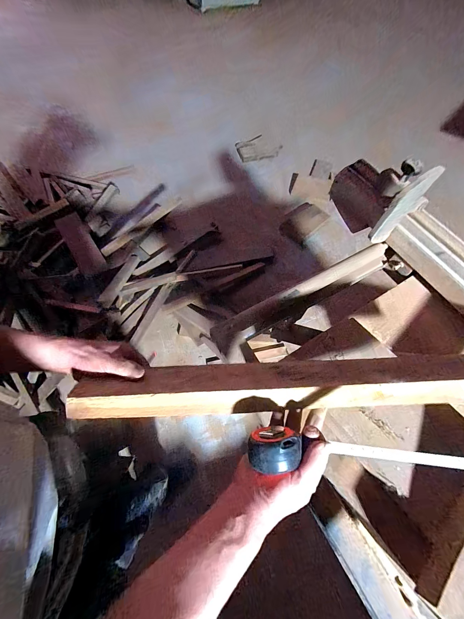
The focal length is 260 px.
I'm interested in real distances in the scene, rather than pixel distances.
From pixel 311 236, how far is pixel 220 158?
0.969 meters

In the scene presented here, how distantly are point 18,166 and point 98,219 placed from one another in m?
1.085

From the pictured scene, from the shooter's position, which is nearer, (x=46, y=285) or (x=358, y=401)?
(x=358, y=401)

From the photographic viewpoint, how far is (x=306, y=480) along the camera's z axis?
28.8cm

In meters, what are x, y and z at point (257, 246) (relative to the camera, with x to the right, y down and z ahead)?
(0.170, -0.422, 1.706)

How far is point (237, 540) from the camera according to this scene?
26.9 centimetres

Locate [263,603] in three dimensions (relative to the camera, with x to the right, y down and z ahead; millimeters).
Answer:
(137, 1259, 1097)

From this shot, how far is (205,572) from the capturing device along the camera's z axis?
0.839 ft

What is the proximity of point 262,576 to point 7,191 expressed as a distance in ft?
8.058

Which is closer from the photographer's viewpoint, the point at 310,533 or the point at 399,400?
the point at 399,400

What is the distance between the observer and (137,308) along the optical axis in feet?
4.504

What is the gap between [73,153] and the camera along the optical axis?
1998 mm

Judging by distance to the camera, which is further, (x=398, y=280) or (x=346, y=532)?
(x=398, y=280)

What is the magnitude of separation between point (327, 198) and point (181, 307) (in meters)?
1.258

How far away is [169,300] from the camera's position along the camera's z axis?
1.410 meters

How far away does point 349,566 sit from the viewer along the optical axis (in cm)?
41.6

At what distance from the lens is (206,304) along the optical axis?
4.682 feet

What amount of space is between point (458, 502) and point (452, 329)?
1.283 feet

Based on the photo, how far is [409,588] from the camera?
15.36 inches

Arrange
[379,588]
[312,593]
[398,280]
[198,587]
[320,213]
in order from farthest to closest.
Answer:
[320,213] > [312,593] > [398,280] > [379,588] > [198,587]

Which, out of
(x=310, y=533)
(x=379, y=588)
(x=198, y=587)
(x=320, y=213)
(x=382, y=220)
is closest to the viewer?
(x=198, y=587)

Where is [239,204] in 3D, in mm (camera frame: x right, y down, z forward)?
(54, -711, 1729)

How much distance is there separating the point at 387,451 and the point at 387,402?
10.2 centimetres
